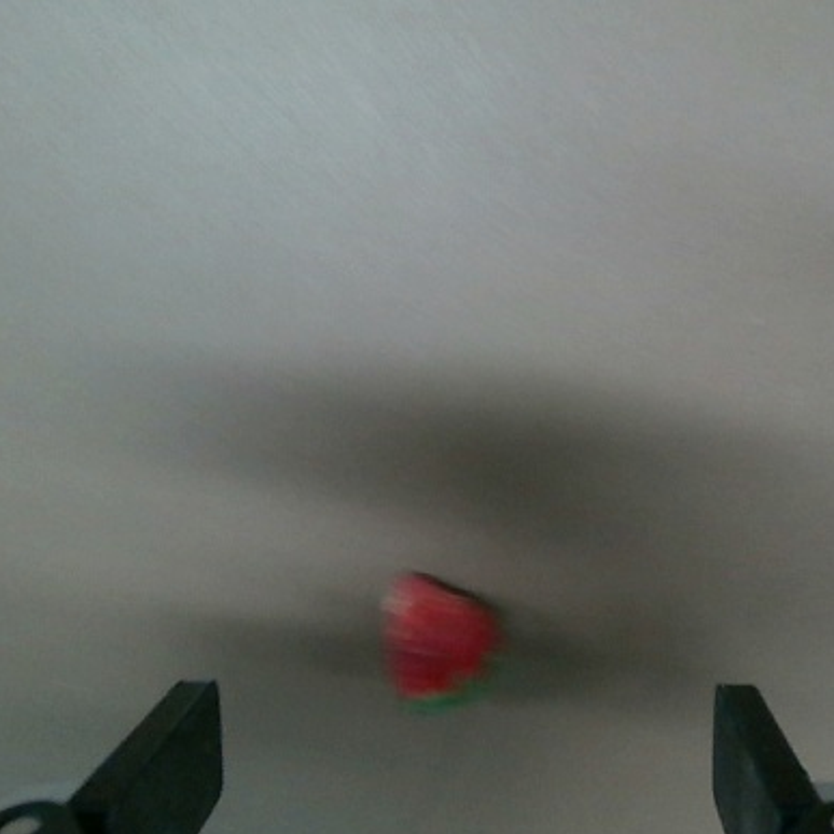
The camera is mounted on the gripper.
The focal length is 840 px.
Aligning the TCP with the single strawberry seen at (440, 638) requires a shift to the left.
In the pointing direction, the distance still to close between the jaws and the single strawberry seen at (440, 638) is 0.071 m.
